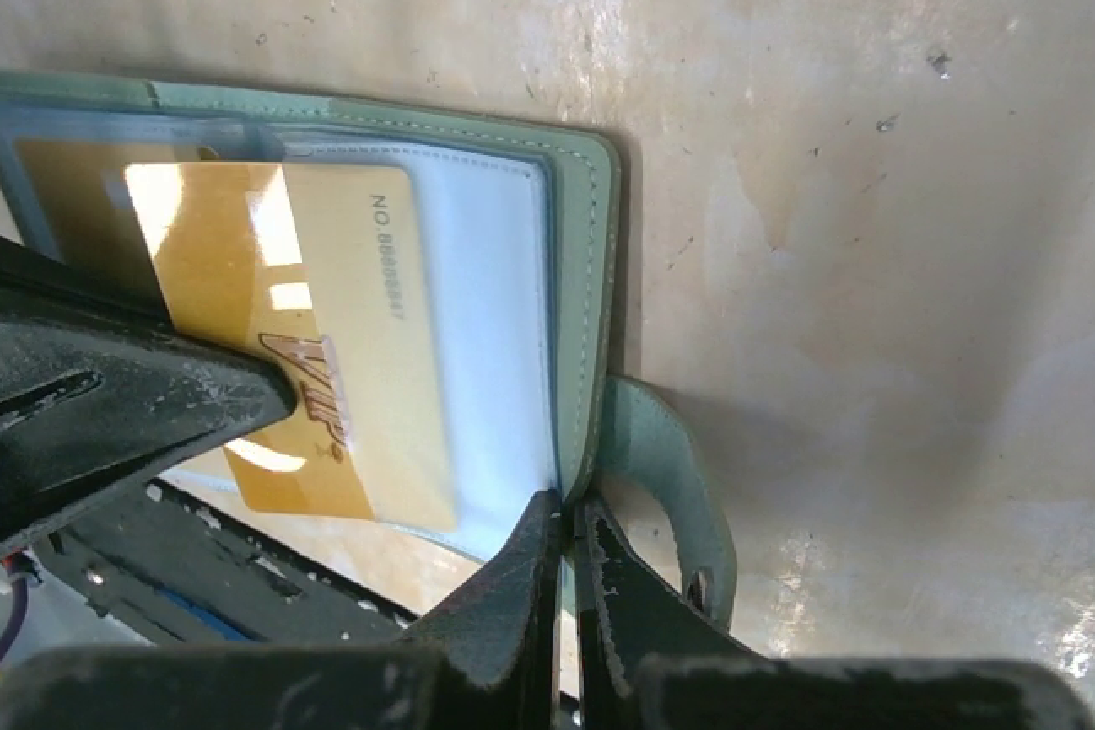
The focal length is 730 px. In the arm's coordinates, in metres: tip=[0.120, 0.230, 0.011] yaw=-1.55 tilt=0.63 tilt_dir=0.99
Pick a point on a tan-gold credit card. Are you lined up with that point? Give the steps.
Tan-gold credit card: at (262, 241)
Going straight down, the gripper lands at: (577, 499)
Error right in the picture ≈ -0.059 m
Error up in the picture ≈ 0.049 m
Picture right, in the arm's axes = (cos(yaw), sin(yaw)) = (cos(-1.55), sin(-1.55)) = (0.021, -1.000)
Picture up, in the arm's axes = (-sin(yaw), cos(yaw)) = (1.000, 0.021)
Move = error right * picture right + error up * picture up = -0.059 * (0.021, -1.000) + 0.049 * (1.000, 0.021) = (0.048, 0.060) m
New position = tip + move = (0.120, 0.230) + (0.048, 0.060) = (0.168, 0.290) m
Length of the move = sqrt(0.048^2 + 0.060^2) = 0.077 m
Lined up (within 0.02 m)? 0.077 >= 0.02, so no
